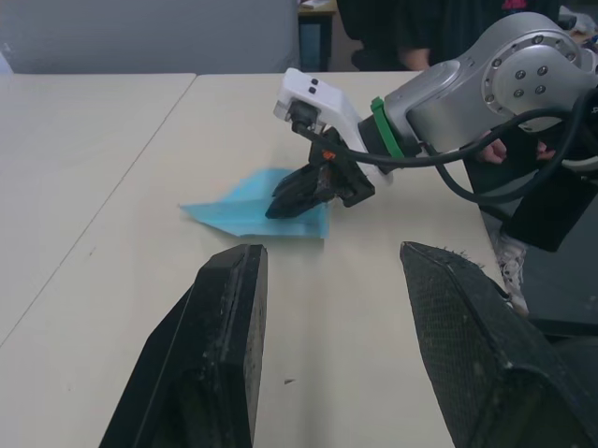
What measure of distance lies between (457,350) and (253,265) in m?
0.043

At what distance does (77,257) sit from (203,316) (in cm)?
33.3

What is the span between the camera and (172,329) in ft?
0.210

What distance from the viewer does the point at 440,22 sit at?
0.893 metres

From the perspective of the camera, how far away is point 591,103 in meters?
0.230

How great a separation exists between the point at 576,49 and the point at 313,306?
242 mm

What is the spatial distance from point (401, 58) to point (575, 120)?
0.784 m

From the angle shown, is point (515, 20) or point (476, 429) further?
point (515, 20)

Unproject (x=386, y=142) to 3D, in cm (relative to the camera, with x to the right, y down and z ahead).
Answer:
(6.4, -5.9, 26.8)

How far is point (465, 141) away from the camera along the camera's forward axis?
0.261 m

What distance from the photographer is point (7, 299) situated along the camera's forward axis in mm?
308

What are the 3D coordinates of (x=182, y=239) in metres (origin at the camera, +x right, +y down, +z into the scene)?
(-0.111, 0.015, 0.349)

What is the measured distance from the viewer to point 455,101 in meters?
0.246

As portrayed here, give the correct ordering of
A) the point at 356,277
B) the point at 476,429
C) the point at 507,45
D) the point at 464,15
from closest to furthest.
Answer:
the point at 476,429 → the point at 507,45 → the point at 356,277 → the point at 464,15

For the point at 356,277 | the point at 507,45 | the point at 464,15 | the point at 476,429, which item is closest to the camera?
the point at 476,429

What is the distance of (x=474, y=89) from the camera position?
9.39 inches

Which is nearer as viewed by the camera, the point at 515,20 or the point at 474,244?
the point at 515,20

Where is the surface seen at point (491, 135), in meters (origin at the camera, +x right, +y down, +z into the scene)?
(0.129, -0.059, 0.243)

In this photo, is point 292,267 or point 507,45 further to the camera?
point 292,267

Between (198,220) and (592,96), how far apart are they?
31.6cm

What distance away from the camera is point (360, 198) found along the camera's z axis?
1.010ft

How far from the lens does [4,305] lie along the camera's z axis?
30.4 cm

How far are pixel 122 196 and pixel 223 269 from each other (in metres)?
0.376
